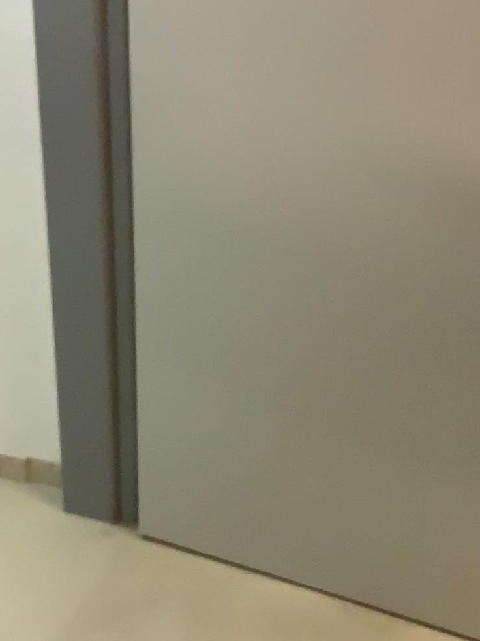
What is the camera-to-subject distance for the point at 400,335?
186cm

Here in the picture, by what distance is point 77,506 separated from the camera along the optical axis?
2402mm

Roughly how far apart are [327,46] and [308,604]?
112 centimetres

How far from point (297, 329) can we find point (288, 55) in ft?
1.64

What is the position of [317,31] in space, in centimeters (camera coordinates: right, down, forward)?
(13, -47, 170)

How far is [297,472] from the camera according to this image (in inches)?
82.2

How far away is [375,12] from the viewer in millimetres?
1646

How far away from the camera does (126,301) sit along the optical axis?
7.00 feet

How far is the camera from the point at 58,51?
6.51 feet

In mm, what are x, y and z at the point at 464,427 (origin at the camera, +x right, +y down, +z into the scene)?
(408, 196, 1882)

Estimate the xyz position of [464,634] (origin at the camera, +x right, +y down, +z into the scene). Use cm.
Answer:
(45, 63, 206)

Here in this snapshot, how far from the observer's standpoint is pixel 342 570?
2137mm

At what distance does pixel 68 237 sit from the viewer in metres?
2.17

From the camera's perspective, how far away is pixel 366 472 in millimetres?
2015

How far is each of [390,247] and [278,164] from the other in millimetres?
243
